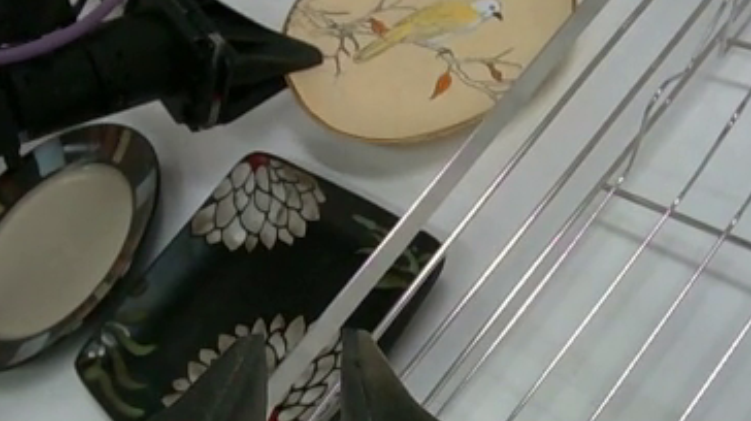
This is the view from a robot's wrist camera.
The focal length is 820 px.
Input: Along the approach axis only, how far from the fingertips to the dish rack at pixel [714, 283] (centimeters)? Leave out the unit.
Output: 15.2
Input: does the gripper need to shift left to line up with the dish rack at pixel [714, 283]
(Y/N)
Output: N
